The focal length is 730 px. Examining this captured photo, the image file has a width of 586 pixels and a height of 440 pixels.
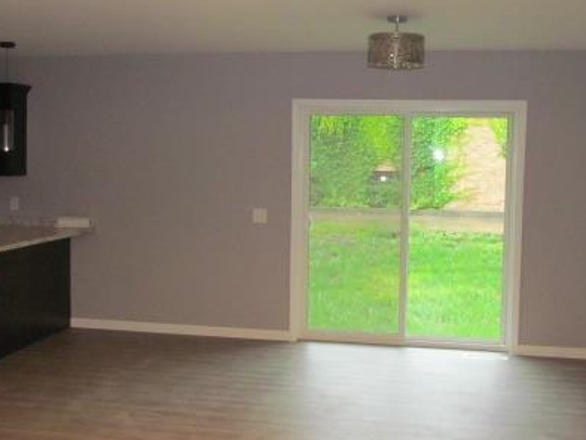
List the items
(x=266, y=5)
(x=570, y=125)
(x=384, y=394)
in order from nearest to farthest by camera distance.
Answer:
(x=266, y=5) → (x=384, y=394) → (x=570, y=125)

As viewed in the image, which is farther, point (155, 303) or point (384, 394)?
point (155, 303)

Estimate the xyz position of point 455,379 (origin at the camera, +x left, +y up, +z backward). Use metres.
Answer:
(-1.11, -1.09, -5.02)

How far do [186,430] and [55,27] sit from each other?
267cm

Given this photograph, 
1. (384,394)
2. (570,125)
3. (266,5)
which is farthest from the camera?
(570,125)

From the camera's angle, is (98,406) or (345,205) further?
(345,205)

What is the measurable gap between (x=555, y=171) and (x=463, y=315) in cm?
134

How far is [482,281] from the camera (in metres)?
5.88

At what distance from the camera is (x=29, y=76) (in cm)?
614

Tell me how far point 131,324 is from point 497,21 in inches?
148

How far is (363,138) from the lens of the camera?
231 inches

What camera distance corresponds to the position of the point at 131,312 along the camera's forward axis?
6.14 meters

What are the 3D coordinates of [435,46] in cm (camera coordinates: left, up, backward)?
(-104, 127, -533)

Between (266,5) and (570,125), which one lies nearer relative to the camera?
(266,5)

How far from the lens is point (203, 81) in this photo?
589cm

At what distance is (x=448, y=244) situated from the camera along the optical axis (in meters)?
5.86

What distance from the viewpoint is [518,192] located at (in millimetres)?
5599

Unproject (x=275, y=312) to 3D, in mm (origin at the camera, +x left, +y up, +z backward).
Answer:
(141, -755, -5933)

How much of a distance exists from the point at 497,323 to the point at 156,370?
8.91 ft

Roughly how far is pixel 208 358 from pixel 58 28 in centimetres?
253

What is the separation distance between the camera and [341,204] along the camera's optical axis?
5926mm

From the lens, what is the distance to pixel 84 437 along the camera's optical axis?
12.4 feet

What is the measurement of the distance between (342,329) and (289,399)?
158 centimetres
